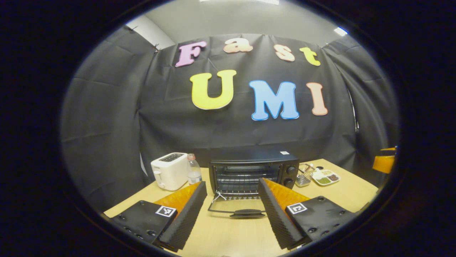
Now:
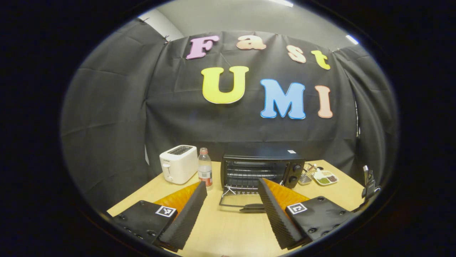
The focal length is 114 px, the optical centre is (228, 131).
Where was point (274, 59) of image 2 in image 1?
[261, 59]
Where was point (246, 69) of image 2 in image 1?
[234, 72]
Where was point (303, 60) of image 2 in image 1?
[292, 58]
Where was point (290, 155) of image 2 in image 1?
[283, 156]
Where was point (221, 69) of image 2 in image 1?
[209, 74]
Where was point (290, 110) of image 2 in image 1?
[283, 111]
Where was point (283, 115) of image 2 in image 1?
[275, 116]
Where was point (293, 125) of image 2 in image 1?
[286, 125]
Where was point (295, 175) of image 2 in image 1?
[291, 177]
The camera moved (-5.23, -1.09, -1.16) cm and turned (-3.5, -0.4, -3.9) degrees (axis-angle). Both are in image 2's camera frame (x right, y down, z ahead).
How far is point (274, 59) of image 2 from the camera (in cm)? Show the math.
Same point in image 1: (261, 59)
Lens distortion: too large to triangulate
Depth by eye ~ 69.3 cm
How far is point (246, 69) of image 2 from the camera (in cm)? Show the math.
Same point in image 1: (234, 72)
Lens distortion: too large to triangulate
Depth by eye ~ 72.7 cm
